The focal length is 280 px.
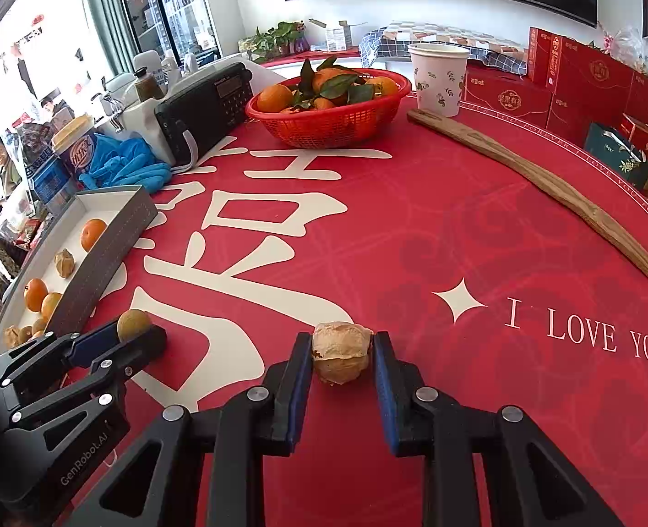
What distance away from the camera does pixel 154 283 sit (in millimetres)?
186

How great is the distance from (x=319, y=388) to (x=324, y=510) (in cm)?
5.8

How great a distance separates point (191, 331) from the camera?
0.153m

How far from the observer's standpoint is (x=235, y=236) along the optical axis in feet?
0.651

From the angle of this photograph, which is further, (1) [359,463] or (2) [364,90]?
(2) [364,90]

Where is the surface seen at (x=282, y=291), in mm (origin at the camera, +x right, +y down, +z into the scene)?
(-24, 16, 160)

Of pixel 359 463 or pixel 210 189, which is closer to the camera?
pixel 359 463

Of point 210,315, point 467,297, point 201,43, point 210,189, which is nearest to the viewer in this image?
point 467,297

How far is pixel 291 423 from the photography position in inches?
2.72

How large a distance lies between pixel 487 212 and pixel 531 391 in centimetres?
12.3

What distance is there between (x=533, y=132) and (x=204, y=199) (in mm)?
370

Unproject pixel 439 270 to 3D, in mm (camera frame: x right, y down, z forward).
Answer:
(65, 4, 149)

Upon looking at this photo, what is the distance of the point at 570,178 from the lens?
182mm

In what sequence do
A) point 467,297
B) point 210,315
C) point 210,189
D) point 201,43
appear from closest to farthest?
point 467,297, point 210,315, point 210,189, point 201,43

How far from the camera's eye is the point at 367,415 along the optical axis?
0.359 ft

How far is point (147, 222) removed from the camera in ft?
0.772

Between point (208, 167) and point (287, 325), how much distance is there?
225 millimetres

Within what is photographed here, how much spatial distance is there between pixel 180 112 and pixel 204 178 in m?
0.087

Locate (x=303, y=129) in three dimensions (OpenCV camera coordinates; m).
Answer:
(-0.019, -0.115, 0.223)

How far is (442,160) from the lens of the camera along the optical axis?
0.217 metres

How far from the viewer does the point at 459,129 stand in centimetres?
23.6

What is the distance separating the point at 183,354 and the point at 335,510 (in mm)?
116
